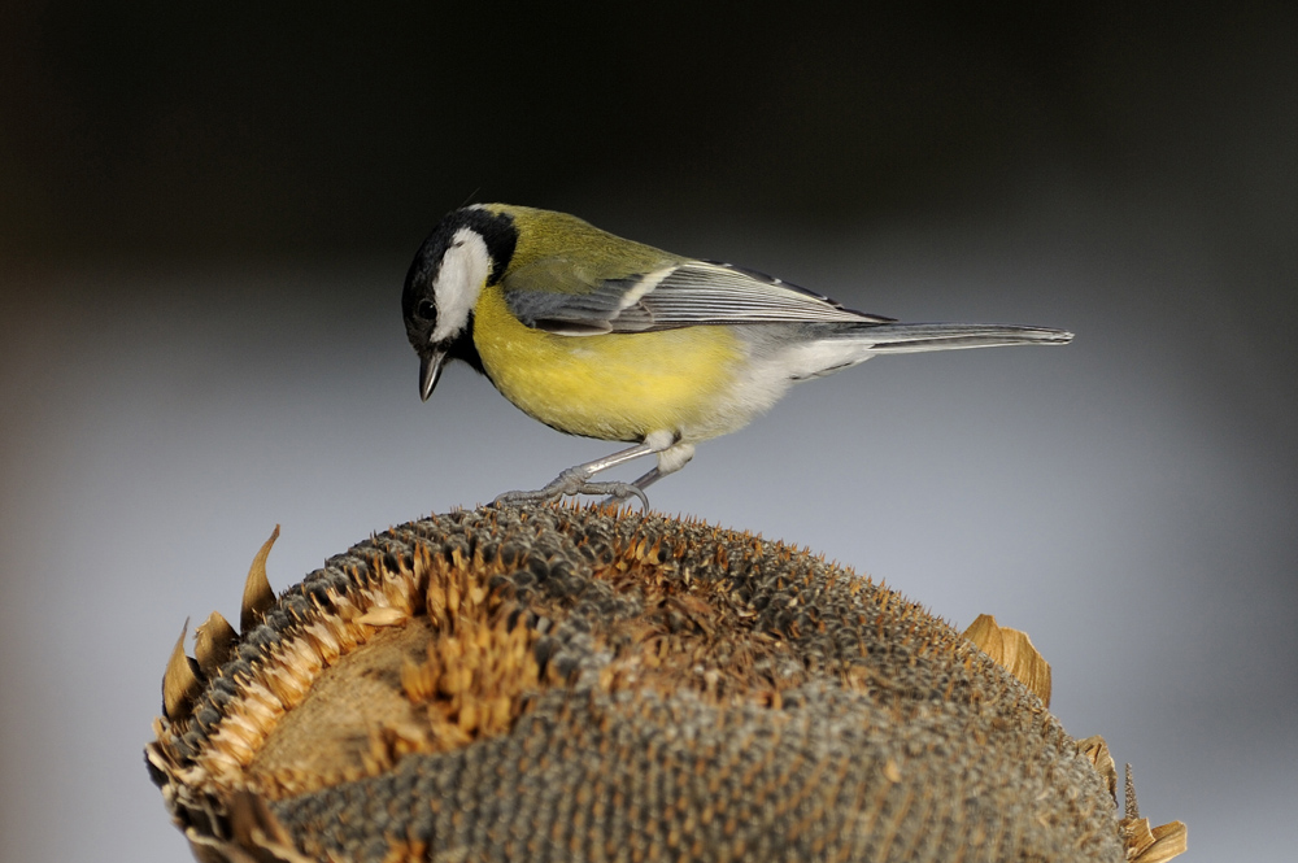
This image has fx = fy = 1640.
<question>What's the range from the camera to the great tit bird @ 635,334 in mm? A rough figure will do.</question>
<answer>308 mm.</answer>
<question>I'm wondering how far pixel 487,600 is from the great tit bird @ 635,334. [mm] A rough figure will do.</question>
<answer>115 mm.</answer>
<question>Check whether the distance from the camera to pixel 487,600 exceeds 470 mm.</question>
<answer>No.</answer>
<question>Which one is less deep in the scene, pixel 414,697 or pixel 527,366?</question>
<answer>Pixel 414,697.</answer>
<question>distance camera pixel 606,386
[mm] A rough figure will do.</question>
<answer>304 mm.</answer>
